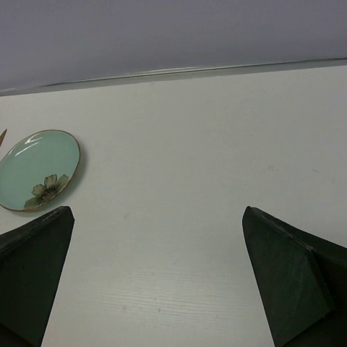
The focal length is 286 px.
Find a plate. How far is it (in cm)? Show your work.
Position in the image: (36, 170)
Opposite edges: (1, 205), (71, 135)
Size in pixels = √((71 − 1)² + (205 − 135)²) = 99 px
True size ≈ 20.1 cm
Distance from the camera = focal length × true size / size in pixels = 286 × 20.1 / 99 = 58.1 cm
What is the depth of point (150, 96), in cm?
63.1
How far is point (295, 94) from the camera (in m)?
0.534
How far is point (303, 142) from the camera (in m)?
0.475
